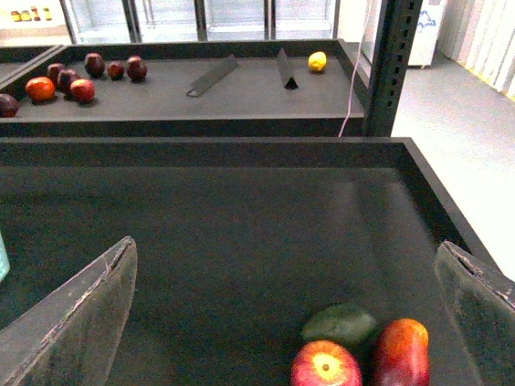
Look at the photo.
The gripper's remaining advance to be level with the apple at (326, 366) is 165 mm.
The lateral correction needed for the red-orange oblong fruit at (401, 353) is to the right.
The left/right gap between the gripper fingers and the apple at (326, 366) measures 71 mm to the right.
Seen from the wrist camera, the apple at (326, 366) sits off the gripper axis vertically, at 322 mm down.
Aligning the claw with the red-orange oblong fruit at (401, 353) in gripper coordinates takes 162 mm to the right and 327 mm down.
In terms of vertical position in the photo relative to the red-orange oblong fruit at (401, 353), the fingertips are further up.
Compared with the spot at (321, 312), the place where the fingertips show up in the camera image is higher.
